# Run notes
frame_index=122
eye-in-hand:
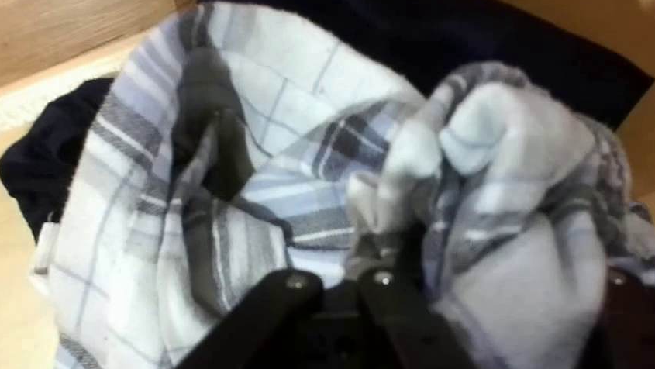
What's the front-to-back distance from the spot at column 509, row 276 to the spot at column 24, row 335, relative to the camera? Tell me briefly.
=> About 20.0 centimeters further away.
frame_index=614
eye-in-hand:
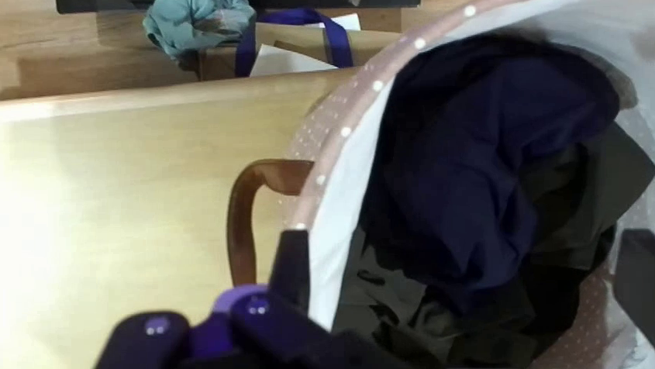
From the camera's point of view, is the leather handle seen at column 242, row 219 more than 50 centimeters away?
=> nope
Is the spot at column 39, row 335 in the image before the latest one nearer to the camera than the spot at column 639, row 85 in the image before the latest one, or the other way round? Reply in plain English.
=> Looks like the spot at column 639, row 85 in the image before the latest one.
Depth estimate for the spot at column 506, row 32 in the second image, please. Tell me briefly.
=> About 40.1 centimeters.
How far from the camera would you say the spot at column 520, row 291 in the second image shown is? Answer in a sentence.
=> The depth is 53.7 centimeters.
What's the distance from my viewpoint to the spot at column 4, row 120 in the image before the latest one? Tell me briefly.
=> About 30.6 centimeters from the camera.
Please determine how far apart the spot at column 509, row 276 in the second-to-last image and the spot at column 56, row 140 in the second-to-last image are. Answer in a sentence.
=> It comes to 24.1 centimeters.
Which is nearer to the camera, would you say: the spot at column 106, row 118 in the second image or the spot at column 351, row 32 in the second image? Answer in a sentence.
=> It's the spot at column 106, row 118 in the second image.
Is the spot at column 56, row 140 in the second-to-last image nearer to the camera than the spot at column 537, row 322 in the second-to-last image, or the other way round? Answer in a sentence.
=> It looks like the spot at column 537, row 322 in the second-to-last image is nearer.
